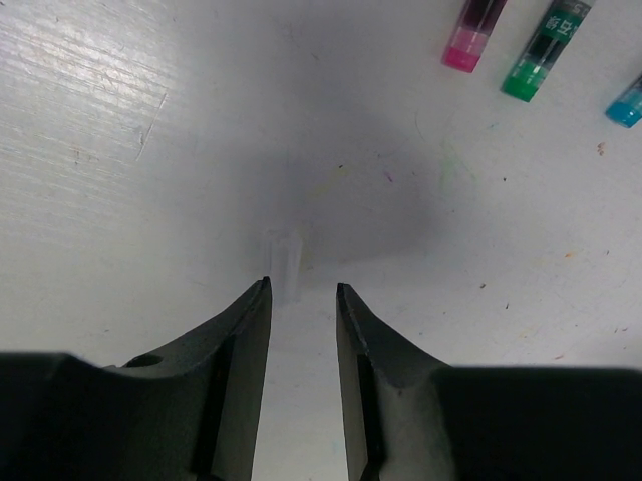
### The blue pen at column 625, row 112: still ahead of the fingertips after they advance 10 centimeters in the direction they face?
no

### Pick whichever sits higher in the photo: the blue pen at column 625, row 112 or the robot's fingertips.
In the photo, the blue pen at column 625, row 112 appears higher than the robot's fingertips.

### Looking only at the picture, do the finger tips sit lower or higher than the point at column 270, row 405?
In the picture, the finger tips appear higher than the point at column 270, row 405.

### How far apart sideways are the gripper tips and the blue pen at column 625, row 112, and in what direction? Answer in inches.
Roughly 4.5 inches right.

